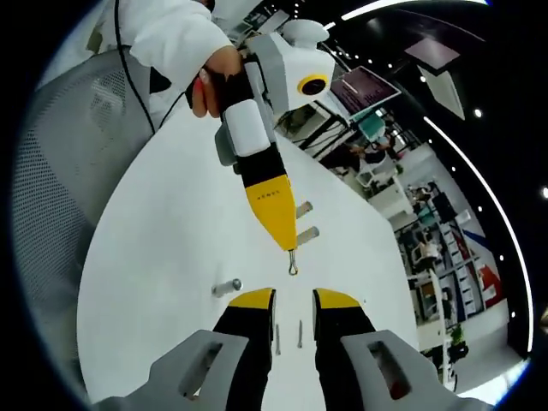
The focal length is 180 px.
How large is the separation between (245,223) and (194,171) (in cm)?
12.6

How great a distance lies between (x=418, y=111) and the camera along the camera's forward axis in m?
1.225

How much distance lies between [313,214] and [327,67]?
366 millimetres

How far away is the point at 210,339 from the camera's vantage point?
0.053m

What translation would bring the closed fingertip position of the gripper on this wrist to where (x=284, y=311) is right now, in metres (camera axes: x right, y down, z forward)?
(-0.005, 0.103, 0.137)

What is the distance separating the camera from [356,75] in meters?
0.579

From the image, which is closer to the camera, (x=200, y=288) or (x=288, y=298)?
(x=200, y=288)

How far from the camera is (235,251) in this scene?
0.264 m

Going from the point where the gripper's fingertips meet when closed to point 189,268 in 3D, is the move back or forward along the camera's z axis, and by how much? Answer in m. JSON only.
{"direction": "forward", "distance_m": 0.078}

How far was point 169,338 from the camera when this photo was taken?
0.448 ft

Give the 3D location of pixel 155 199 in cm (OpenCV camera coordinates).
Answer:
(-18.4, -1.4, 20.9)

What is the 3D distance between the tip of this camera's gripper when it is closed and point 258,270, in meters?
0.159

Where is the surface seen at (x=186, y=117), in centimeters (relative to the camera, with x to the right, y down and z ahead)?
(-21.5, -20.0, 31.4)

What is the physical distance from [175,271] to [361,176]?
8.913 feet

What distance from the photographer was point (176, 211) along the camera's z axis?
0.227m

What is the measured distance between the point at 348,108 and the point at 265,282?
1.990 ft

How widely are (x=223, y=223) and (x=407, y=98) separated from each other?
6.518ft

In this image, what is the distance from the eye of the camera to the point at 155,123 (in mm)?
252

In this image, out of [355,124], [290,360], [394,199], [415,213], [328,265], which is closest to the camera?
[290,360]

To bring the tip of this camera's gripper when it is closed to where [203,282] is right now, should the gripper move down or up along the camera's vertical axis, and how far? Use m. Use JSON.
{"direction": "down", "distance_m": 0.034}

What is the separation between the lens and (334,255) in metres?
0.429

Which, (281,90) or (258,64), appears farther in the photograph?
(281,90)

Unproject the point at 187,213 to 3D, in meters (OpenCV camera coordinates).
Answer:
(-0.142, 0.006, 0.238)

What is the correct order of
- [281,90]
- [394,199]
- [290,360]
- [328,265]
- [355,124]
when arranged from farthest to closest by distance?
[394,199] > [355,124] > [328,265] > [290,360] > [281,90]

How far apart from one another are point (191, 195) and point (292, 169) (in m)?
0.303

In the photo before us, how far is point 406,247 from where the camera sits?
3480 millimetres

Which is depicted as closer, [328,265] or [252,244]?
[252,244]
